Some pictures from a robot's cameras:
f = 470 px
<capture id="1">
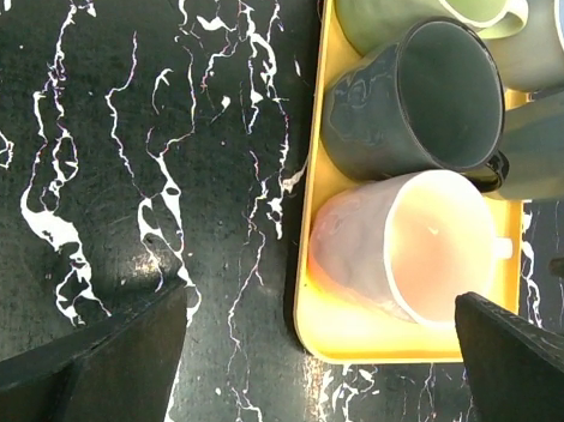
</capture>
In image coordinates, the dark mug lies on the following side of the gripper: right.
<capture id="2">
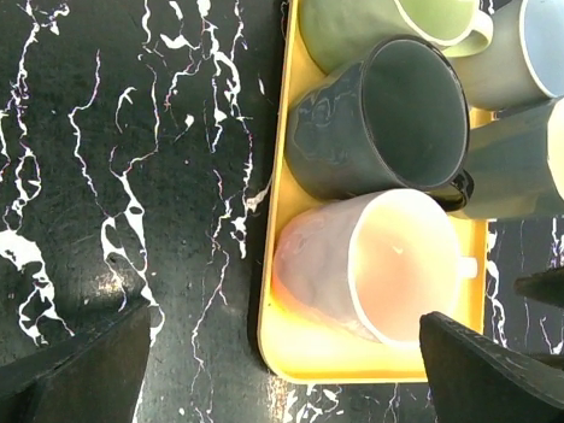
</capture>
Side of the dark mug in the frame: right.
